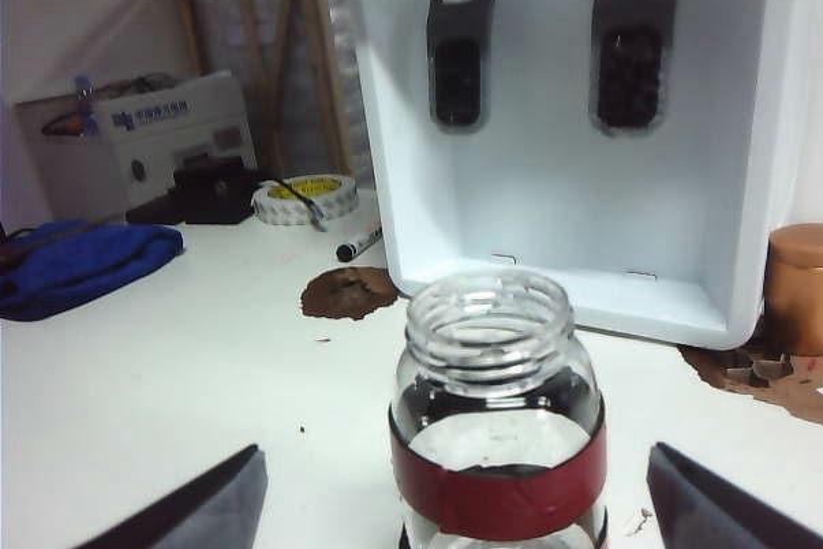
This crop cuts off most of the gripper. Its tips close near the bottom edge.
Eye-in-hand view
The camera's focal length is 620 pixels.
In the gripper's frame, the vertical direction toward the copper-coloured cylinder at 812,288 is down.
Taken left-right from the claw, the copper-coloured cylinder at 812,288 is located 20.9 centimetres to the right.
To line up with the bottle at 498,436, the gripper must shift right.
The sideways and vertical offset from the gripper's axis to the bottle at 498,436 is 2.2 centimetres to the right and 3.0 centimetres down.
